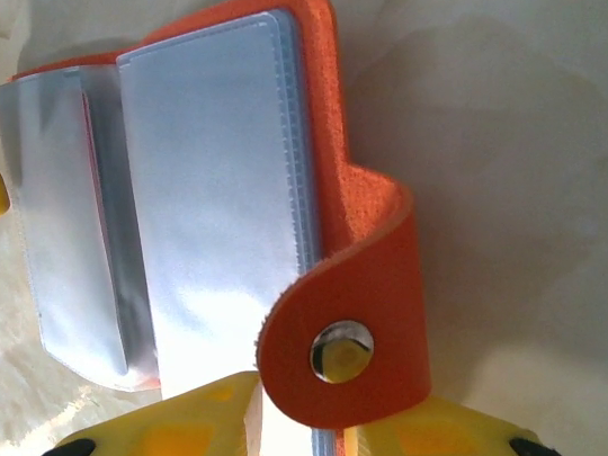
From the lens, the spot at pixel (418, 289) is about 6.6 centimeters away.
From the viewpoint of this photo, the spot at pixel (392, 352) is 6.5 centimeters away.
The straight-line distance between the spot at pixel (51, 77) and the spot at pixel (418, 289) is 11.4 centimeters.
The vector from the spot at pixel (352, 275) to the spot at pixel (545, 171) has a length of 3.8 centimeters.
From the viewpoint of this photo, the spot at pixel (352, 275) is 6.3 centimeters away.
The distance between the lens and the spot at pixel (363, 431) is 6.9 centimeters.
The picture puts the spot at pixel (545, 171) at a depth of 7.3 centimeters.
The picture puts the spot at pixel (232, 159) at a depth of 8.6 centimeters.
